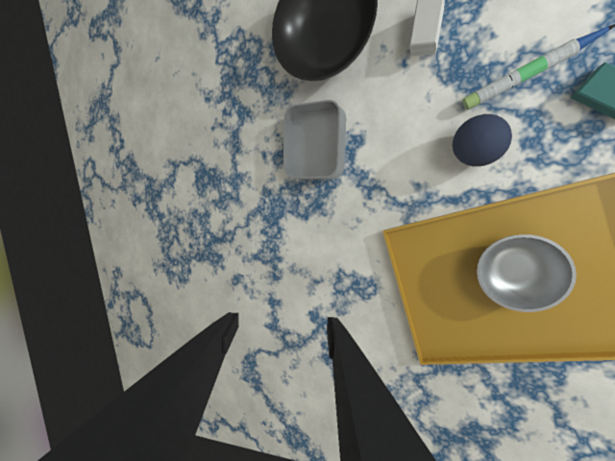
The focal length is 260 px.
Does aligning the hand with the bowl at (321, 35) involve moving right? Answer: yes
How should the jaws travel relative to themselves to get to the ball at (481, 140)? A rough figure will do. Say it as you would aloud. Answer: nineteen centimetres right, ten centimetres up, eighteen centimetres forward
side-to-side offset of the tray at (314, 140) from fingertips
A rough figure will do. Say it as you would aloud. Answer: two centimetres right
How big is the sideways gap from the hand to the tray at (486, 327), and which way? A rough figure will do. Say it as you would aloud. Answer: twenty-four centimetres right
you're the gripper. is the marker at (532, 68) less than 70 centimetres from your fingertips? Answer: yes
